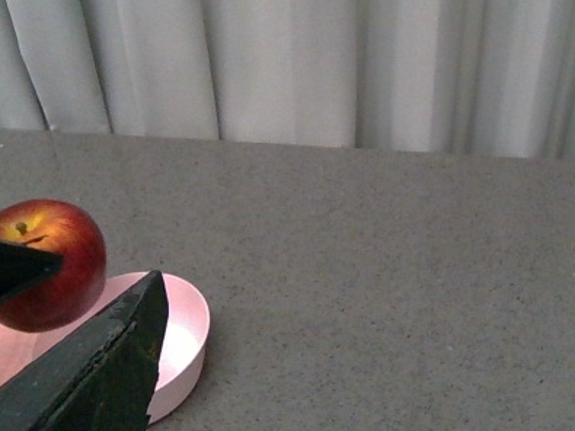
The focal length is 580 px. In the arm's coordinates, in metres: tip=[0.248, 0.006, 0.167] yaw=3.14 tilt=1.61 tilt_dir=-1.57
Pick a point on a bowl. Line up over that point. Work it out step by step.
Bowl: pixel (182, 337)
Spot straight below the gripper: below the image
Offset right in the image: about -0.136 m
Offset up in the image: about 0.242 m
Image right, in the arm's axes = (cos(yaw), sin(yaw)) = (cos(3.14), sin(3.14)) = (-1.000, 0.002)
Image up, in the arm's axes = (-sin(yaw), cos(yaw)) = (-0.002, -1.000)
Move = offset right * image right + offset up * image up = -0.136 * (-1.000, 0.002) + 0.242 * (-0.002, -1.000) = (0.136, -0.242) m
Goal = tip + move = (0.248, 0.006) + (0.136, -0.242) = (0.384, -0.236) m
Length of the move = sqrt(0.136^2 + (-0.242)^2) = 0.278 m
Already lined up (within 0.02 m)? 0.278 >= 0.02, so no
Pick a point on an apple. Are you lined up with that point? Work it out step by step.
Apple: pixel (79, 259)
Spot straight below the gripper: below the image
Offset right in the image: about -0.175 m
Offset up in the image: about 0.204 m
Image right, in the arm's axes = (cos(yaw), sin(yaw)) = (cos(3.14), sin(3.14)) = (-1.000, 0.002)
Image up, in the arm's axes = (-sin(yaw), cos(yaw)) = (-0.002, -1.000)
Move = offset right * image right + offset up * image up = -0.175 * (-1.000, 0.002) + 0.204 * (-0.002, -1.000) = (0.175, -0.204) m
Goal = tip + move = (0.248, 0.006) + (0.175, -0.204) = (0.423, -0.198) m
Length of the move = sqrt(0.175^2 + (-0.204)^2) = 0.269 m
Lined up (within 0.02 m)? 0.269 >= 0.02, so no
